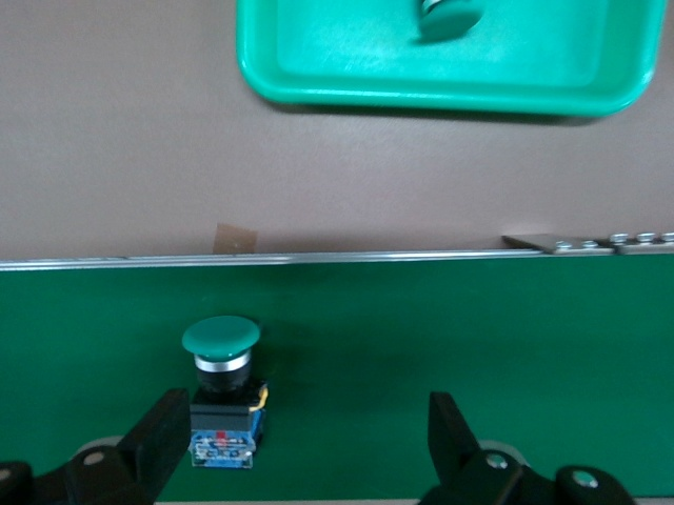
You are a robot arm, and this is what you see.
In the gripper's forward direction, the gap from the tips to the green-capped button at (221, 389) measures 0.045 metres.
Horizontally, the green-capped button at (221, 389) is offset from the gripper to the left.
